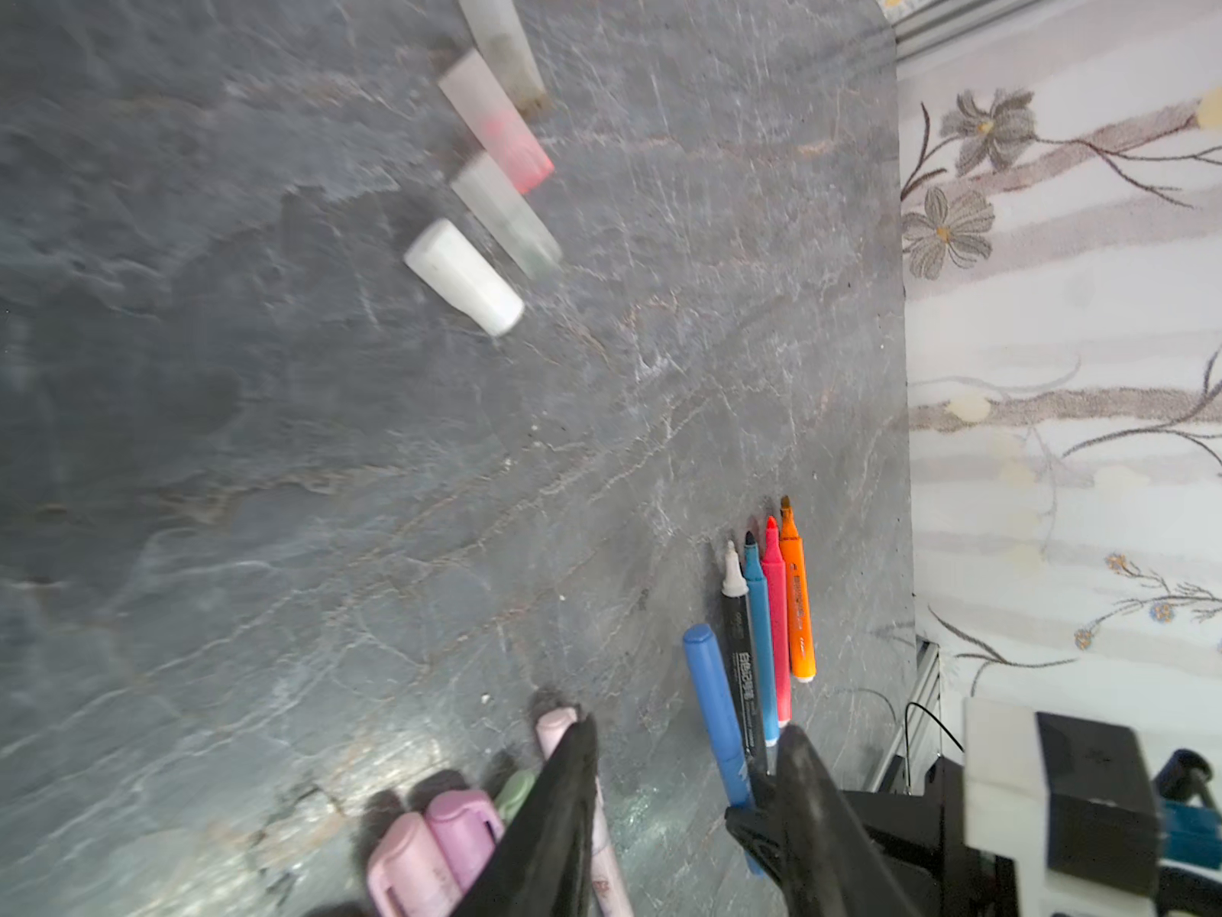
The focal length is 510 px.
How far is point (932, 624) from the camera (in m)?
0.724
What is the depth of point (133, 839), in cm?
10.5
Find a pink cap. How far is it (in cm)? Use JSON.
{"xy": [465, 823], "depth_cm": 15.1}
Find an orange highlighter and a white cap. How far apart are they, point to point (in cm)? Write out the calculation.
Orange highlighter: pixel (790, 545), depth: about 32.7 cm
White cap: pixel (444, 259), depth: about 14.4 cm
Difference across the image: about 17.2 cm
Depth difference = 32.7 - 14.4 = 18.3 cm
Total distance = sqrt(difference across the image^2 + depth difference^2) = sqrt(17.2^2 + 18.3^2) = 25.1 cm
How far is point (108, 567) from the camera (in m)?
0.102
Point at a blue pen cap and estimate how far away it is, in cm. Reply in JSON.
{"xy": [699, 641], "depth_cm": 19.3}
